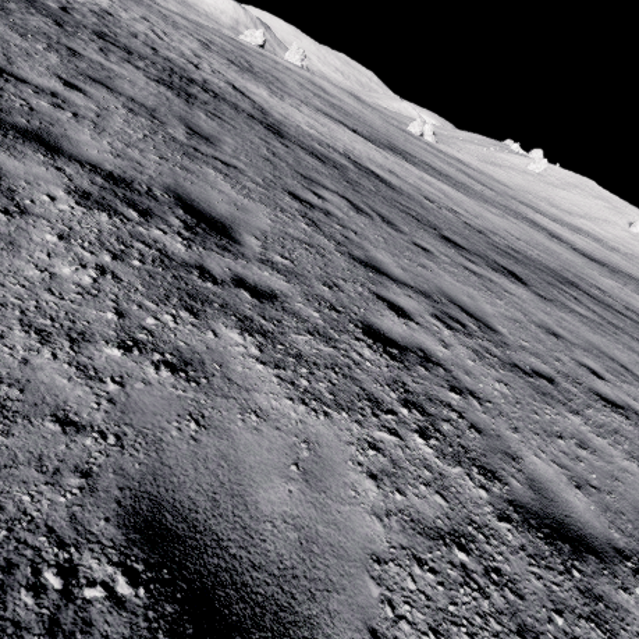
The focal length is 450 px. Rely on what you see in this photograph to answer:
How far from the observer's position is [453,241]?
11.5 meters

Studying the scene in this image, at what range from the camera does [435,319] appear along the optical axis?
569cm

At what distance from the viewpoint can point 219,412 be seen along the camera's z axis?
2542 millimetres

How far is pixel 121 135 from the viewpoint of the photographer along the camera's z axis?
6011mm

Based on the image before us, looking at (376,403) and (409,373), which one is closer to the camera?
(376,403)

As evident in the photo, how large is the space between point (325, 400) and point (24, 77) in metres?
6.19

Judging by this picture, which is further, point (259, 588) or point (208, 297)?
point (208, 297)

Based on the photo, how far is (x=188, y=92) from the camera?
11576mm

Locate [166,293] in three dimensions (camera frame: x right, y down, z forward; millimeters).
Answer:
(-1087, -193, 3335)

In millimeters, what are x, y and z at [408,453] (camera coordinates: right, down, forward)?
(617, 913, 3009)

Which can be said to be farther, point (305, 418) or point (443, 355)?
point (443, 355)

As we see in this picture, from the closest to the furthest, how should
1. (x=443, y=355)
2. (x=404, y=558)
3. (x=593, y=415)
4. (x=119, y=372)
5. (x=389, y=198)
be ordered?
1. (x=404, y=558)
2. (x=119, y=372)
3. (x=443, y=355)
4. (x=593, y=415)
5. (x=389, y=198)

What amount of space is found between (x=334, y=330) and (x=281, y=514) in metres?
2.13

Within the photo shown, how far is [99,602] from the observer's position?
5.11ft

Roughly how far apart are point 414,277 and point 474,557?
4.95 metres

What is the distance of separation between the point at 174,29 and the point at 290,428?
3277 centimetres

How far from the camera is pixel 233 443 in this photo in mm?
2397

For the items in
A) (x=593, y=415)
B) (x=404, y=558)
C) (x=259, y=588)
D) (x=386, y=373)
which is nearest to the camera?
(x=259, y=588)

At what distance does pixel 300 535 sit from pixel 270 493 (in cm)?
25

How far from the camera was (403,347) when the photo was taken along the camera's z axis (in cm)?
447

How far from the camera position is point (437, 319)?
5745 millimetres

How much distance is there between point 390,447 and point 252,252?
2630mm

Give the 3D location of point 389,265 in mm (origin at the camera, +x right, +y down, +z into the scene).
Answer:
(1101, -850, 6857)
